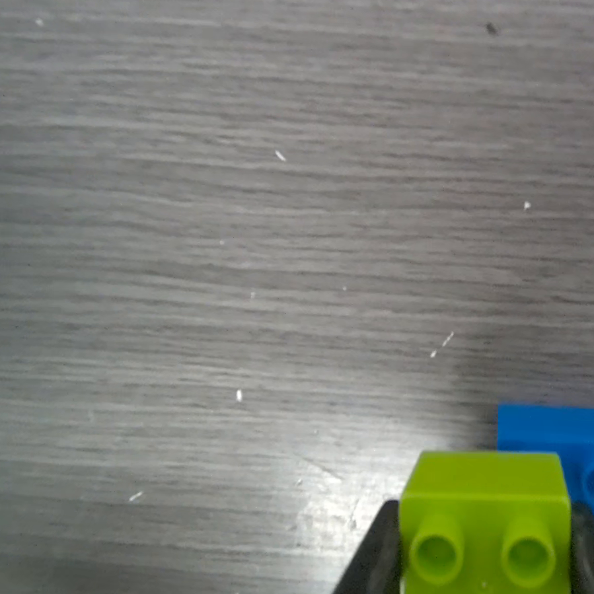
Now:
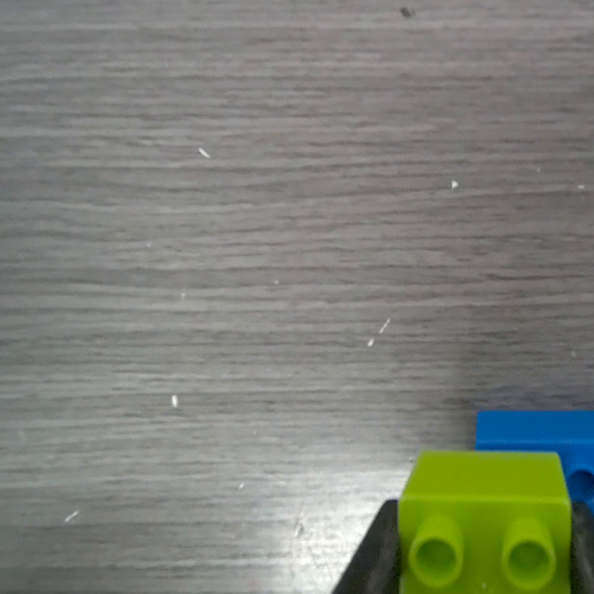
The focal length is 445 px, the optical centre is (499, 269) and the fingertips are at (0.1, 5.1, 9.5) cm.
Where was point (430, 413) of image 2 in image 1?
[486, 427]
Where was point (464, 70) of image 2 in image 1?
[545, 91]
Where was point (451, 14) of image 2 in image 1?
[537, 33]
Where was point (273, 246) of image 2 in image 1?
[343, 252]
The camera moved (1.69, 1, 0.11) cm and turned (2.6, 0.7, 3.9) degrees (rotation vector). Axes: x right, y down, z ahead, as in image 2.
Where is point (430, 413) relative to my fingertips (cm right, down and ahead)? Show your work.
Match in image 1: (486, 427)
Lens distortion: small
Corrected for the turn = (486, 427) rotated by (-2.6, -0.7, -3.9) degrees = (492, 451)
Parallax in x = 492 - 430 = 62 px
Pixels from centre = 492 - 499 = -7 px
Depth = (focal length * move right - pixels from centre * move ahead) / parallax = (445 * 1.69 - (-7) * 0.11) / 62 = (752.05 - (-0.77)) / 62 = 752.82 / 62 = 12.1 cm
Right of the camera ≈ -1.9 cm
Down from the camera ≈ 3.7 cm
From the fingertips = (right, down, depth) - fingertips = (-1.9, 3.7, 12.1) - (0.1, 5.1, 9.5) = (-2.0, -1.4, 2.6) cm
Between the fingers? no
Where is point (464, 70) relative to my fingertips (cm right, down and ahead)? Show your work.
Match in image 1: (545, 91)
Lens distortion: small
Corrected for the turn = (545, 91) rotated by (-2.6, -0.7, -3.9) degrees = (527, 112)
Parallax in x = 527 - 464 = 63 px
Pixels from centre = 527 - 499 = 28 px
Depth = (focal length * move right - pixels from centre * move ahead) / parallax = (445 * 1.69 - 28 * 0.11) / 63 = (752.05 - 3.08) / 63 = 748.97 / 63 = 11.9 cm
Right of the camera ≈ -0.9 cm
Down from the camera ≈ -5.0 cm
From the fingertips = (right, down, depth) - fingertips = (-0.9, -5.0, 11.9) - (0.1, 5.1, 9.5) = (-1.0, -10.1, 2.4) cm
Between the fingers? no
